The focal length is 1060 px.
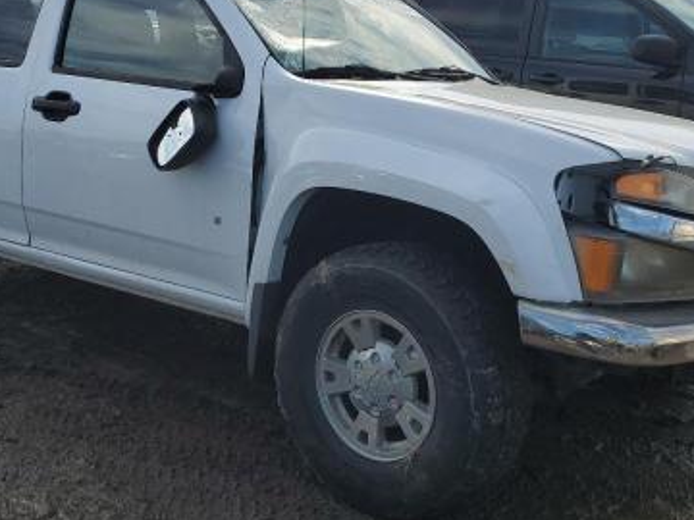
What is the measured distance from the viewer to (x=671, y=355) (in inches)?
117

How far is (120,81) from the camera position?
13.7 ft

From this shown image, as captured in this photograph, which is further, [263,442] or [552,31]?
[552,31]

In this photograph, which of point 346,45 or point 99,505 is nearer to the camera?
point 99,505

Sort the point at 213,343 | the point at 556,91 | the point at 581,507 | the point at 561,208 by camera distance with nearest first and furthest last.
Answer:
the point at 561,208 < the point at 581,507 < the point at 213,343 < the point at 556,91

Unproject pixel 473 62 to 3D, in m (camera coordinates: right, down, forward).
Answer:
(0.59, -0.92, 4.91)

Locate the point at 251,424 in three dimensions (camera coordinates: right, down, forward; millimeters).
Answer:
(-386, 664, 4276)

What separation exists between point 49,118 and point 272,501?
187 centimetres

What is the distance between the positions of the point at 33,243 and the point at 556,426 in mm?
2382

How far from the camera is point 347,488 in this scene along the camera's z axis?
3.48m

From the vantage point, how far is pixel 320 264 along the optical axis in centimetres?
352

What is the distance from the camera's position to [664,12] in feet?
23.0

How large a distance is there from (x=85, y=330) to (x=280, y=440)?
1714 millimetres

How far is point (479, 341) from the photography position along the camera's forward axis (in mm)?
3161

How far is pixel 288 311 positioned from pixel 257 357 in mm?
298

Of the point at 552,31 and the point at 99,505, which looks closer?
the point at 99,505

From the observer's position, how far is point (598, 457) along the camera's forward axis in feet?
13.5

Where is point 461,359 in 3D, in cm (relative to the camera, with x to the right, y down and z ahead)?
(34, 29, 316)

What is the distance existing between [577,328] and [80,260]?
231cm

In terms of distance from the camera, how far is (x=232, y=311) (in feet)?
12.8

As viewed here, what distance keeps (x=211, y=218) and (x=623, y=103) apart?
4.04 metres

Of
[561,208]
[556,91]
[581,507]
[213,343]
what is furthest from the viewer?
[556,91]

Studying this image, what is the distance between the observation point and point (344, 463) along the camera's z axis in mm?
3485
